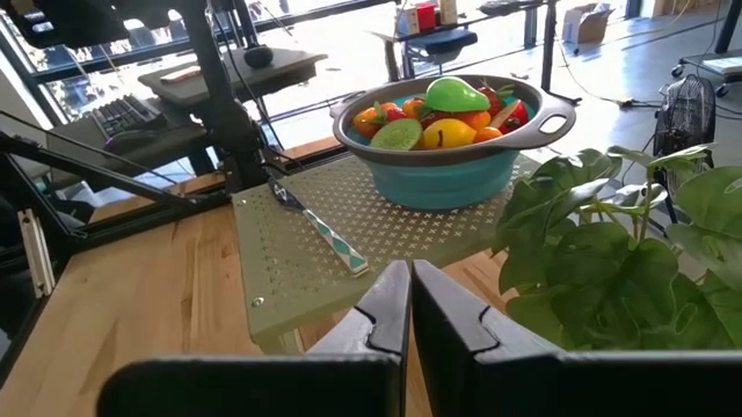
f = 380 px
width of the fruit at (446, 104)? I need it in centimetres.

I'd estimate 3 centimetres.

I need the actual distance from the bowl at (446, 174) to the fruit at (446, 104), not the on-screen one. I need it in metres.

The distance is about 0.09 metres.

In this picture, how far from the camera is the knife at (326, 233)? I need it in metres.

About 0.34 metres.

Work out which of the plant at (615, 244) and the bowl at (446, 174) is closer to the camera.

The plant is nearer the lens.

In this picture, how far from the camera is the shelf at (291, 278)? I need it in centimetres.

Somewhere near 31 centimetres.

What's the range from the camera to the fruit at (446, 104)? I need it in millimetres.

Around 352 millimetres.

